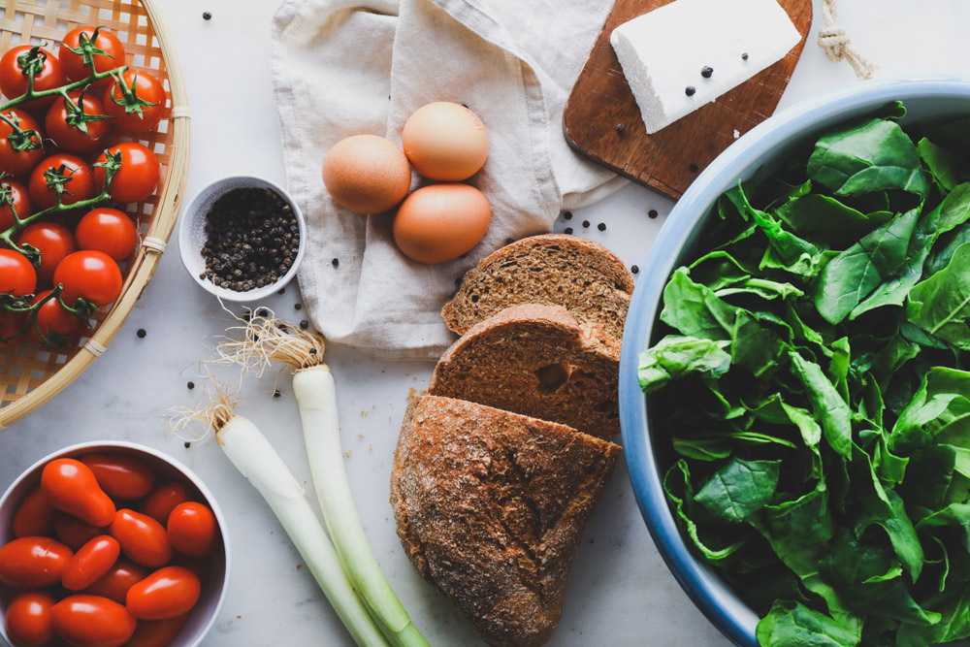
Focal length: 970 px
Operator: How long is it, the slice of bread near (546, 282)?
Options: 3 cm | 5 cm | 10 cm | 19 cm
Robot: 10 cm
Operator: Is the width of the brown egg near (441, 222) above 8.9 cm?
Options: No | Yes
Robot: No
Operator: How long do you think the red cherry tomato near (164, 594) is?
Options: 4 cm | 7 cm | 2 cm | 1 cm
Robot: 4 cm
